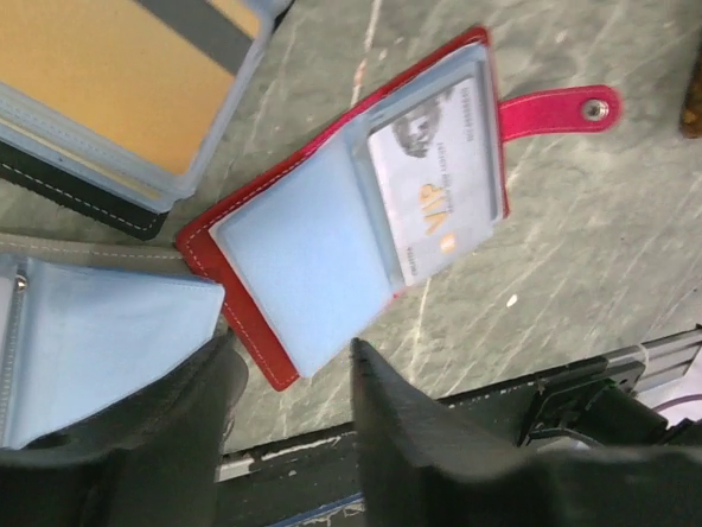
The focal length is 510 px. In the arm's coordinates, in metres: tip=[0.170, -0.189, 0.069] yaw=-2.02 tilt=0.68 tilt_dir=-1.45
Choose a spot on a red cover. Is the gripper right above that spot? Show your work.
Red cover: at (537, 113)
Spot straight below the gripper: (209, 268)
Gap right in the picture ≈ 0.169 m
Gap up in the picture ≈ 0.038 m
Picture right, in the arm's axes = (cos(yaw), sin(yaw)) = (cos(-2.02), sin(-2.02)) = (-0.434, -0.901)
Picture up, in the arm's axes = (-sin(yaw), cos(yaw)) = (0.901, -0.434)
Move = gap right × picture right + gap up × picture up = 0.169 × (-0.434, -0.901) + 0.038 × (0.901, -0.434) = (-0.039, -0.169) m
New position = tip + move = (0.170, -0.189) + (-0.039, -0.169) = (0.131, -0.358) m
Distance to move = √((-0.039)² + (-0.169)²) = 0.173 m
Lined up (within 0.02 m)? 0.173 ≥ 0.02, so no
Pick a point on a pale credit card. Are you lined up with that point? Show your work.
Pale credit card: at (429, 148)
Spot straight below the gripper: (209, 268)
Gap right in the picture ≈ 0.102 m
Gap up in the picture ≈ 0.030 m
Picture right, in the arm's axes = (cos(yaw), sin(yaw)) = (cos(-2.02), sin(-2.02)) = (-0.434, -0.901)
Picture up, in the arm's axes = (-sin(yaw), cos(yaw)) = (0.901, -0.434)
Move = gap right × picture right + gap up × picture up = 0.102 × (-0.434, -0.901) + 0.030 × (0.901, -0.434) = (-0.017, -0.105) m
New position = tip + move = (0.170, -0.189) + (-0.017, -0.105) = (0.153, -0.294) m
Distance to move = √((-0.017)² + (-0.105)²) = 0.106 m
Lined up (within 0.02 m)? 0.106 ≥ 0.02, so no
